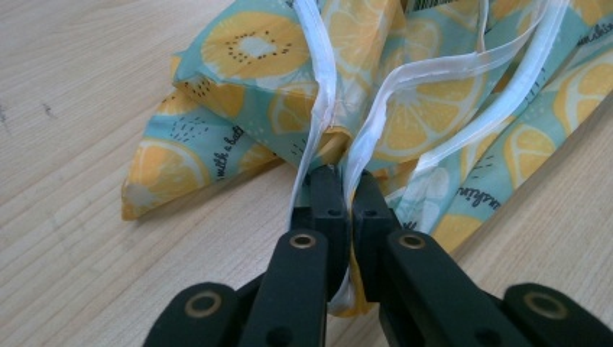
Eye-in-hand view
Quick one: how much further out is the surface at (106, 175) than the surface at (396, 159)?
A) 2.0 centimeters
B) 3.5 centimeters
B)
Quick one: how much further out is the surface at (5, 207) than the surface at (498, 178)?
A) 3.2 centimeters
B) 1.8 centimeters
A)
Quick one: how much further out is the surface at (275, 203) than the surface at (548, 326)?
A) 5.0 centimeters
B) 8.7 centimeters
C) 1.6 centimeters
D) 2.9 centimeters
B)
